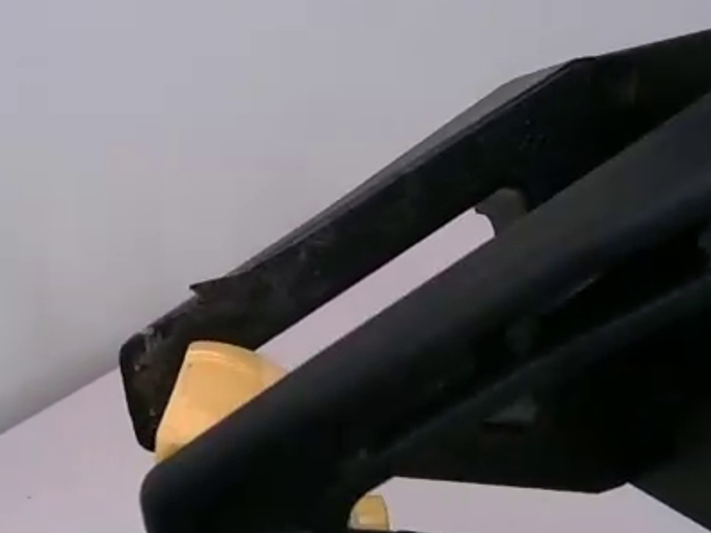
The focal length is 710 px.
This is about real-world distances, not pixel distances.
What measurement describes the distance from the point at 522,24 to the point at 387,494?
0.610m

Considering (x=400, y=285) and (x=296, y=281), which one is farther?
(x=400, y=285)

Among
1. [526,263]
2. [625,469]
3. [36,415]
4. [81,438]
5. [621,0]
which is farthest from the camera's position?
[621,0]

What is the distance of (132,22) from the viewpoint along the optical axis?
433 mm

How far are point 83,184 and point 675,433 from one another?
1.324 feet

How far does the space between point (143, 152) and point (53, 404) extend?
18.2cm

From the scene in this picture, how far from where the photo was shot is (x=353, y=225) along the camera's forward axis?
95 mm

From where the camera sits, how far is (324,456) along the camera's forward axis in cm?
5.2

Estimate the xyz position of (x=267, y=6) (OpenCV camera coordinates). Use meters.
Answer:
(-0.065, -0.190, 0.525)

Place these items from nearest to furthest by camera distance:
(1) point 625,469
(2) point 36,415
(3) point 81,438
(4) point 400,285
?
1. (1) point 625,469
2. (3) point 81,438
3. (2) point 36,415
4. (4) point 400,285

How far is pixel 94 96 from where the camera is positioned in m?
0.425

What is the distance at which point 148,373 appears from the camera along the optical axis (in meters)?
0.088

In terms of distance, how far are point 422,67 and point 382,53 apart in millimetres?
71

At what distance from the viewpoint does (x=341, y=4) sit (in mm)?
590

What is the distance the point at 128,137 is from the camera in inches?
17.95

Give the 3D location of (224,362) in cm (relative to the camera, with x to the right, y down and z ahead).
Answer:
(-1.5, 1.1, 7.9)

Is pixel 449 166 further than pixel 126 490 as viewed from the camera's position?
No

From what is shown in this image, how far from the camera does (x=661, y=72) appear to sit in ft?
0.332

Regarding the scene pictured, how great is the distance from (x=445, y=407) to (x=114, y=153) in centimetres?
43.7

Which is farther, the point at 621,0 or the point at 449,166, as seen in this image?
the point at 621,0

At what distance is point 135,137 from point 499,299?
1.459 feet

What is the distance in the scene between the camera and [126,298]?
0.491 meters

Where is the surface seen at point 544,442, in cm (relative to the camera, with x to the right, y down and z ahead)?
(2.9, 2.7, 11.1)
